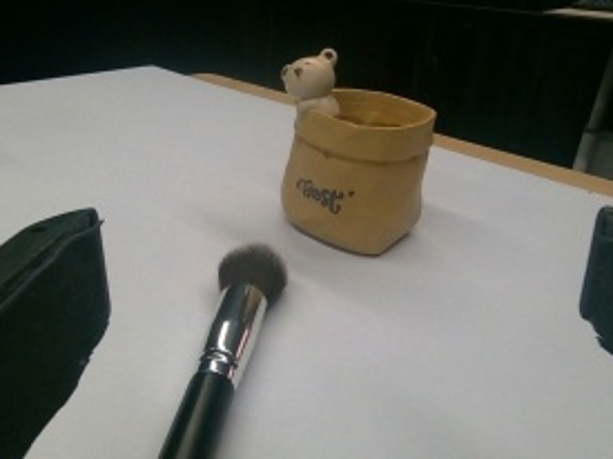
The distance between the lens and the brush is 7 in.
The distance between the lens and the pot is 10 in.
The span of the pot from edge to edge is 3 in.
